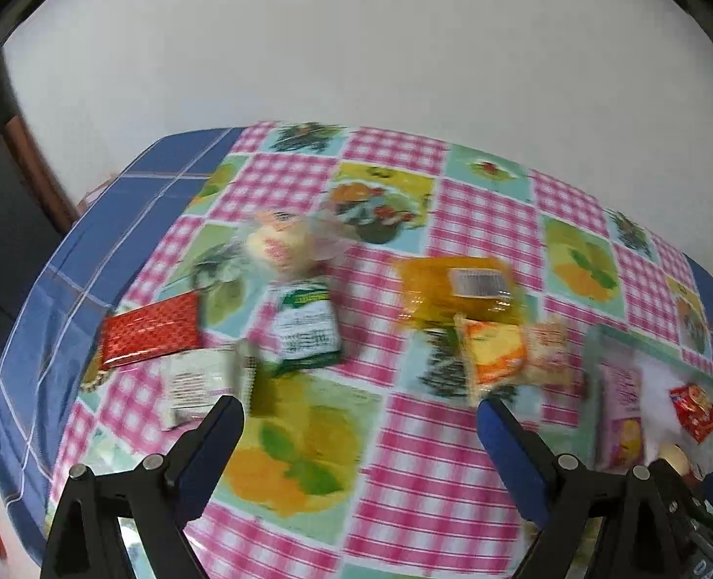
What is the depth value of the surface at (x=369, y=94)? Roughly 34.6 cm.
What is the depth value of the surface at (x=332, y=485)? Roughly 16.7 cm.
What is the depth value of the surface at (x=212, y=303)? Roughly 24.9 cm.
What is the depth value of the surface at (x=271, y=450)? Roughly 18.0 cm.
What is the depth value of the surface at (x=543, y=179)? Roughly 33.3 cm.
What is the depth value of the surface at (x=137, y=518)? Roughly 3.8 cm.
